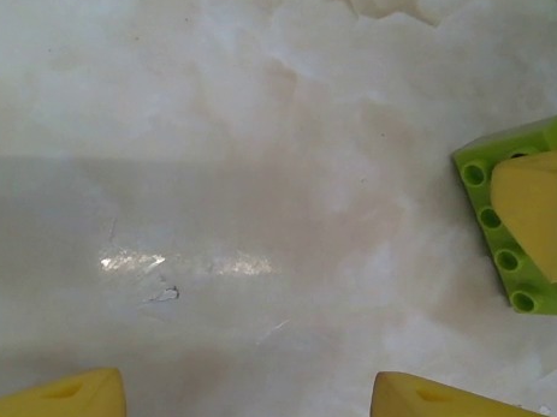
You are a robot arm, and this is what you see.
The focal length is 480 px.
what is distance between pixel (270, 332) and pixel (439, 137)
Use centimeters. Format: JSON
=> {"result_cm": 9.3}
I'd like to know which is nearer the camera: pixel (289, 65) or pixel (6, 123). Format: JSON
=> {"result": "pixel (6, 123)"}
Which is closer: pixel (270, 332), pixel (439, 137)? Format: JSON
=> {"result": "pixel (270, 332)"}
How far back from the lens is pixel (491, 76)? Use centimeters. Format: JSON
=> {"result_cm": 18.7}
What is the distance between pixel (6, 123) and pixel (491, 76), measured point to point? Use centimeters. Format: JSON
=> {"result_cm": 16.9}
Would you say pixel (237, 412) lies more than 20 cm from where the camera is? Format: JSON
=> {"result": false}
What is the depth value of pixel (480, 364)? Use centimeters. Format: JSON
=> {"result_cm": 17.1}
